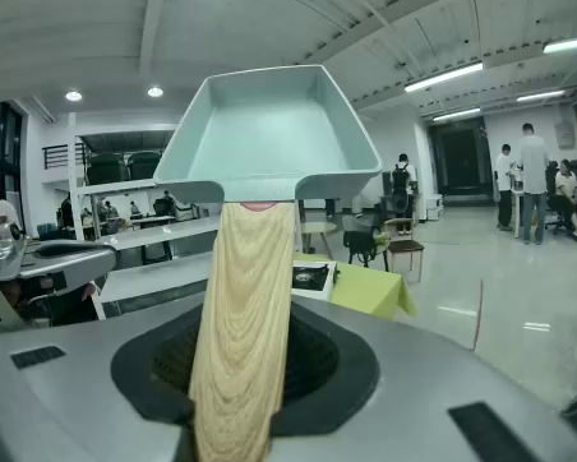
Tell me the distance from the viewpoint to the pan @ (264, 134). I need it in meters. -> 0.145 meters
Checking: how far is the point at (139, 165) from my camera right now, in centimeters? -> 112.1 centimeters
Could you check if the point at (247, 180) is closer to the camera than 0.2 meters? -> yes
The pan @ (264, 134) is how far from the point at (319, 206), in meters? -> 6.143 meters
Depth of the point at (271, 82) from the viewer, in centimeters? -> 15.7 centimeters
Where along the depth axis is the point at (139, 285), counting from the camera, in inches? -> 48.5 inches
